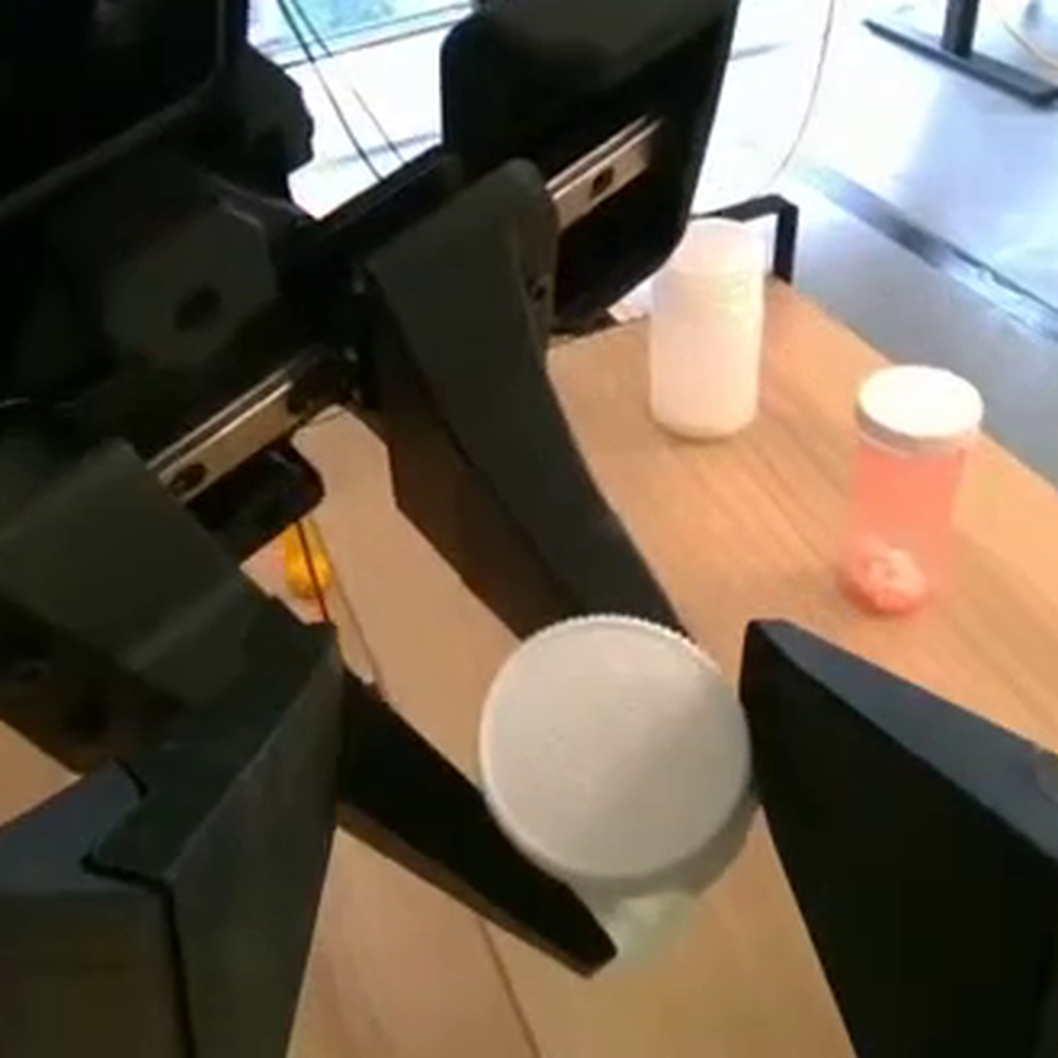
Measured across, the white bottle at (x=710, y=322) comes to 3 cm.
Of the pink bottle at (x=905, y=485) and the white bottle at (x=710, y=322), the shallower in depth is the pink bottle.
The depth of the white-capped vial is 10 cm.
